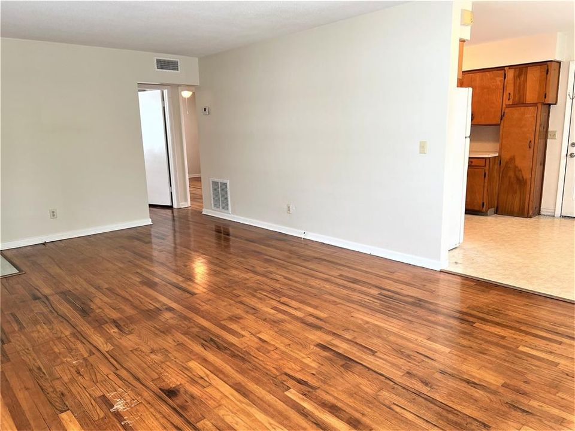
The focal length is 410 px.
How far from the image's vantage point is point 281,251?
4.80 m

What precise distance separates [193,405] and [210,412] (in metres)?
0.11

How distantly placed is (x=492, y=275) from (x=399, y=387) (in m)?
2.03

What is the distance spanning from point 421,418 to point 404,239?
2454mm

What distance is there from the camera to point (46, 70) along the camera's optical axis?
523 cm

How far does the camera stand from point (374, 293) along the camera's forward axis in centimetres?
347

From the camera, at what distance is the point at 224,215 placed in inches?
262

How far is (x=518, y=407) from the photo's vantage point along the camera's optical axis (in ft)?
6.67

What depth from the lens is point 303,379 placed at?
2.30 meters

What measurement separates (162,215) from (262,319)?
4.41 metres

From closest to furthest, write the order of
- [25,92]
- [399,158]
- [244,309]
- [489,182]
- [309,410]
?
[309,410], [244,309], [399,158], [25,92], [489,182]

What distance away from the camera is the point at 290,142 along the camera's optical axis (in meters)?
5.31

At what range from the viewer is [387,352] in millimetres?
2559

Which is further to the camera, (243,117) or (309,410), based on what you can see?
(243,117)

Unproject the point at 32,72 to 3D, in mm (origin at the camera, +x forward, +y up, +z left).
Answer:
(5129, 1776, 3155)

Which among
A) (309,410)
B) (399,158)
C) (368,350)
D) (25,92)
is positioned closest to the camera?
(309,410)

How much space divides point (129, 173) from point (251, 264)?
287 centimetres

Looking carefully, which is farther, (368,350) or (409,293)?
(409,293)

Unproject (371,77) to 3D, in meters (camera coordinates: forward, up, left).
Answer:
(4.26, 1.42, -0.86)

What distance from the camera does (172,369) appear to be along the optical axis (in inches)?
96.1

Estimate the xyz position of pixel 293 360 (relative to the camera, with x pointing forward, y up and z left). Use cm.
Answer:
(250, -88, -3)

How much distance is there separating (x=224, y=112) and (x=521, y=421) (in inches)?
214

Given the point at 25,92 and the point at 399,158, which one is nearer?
the point at 399,158
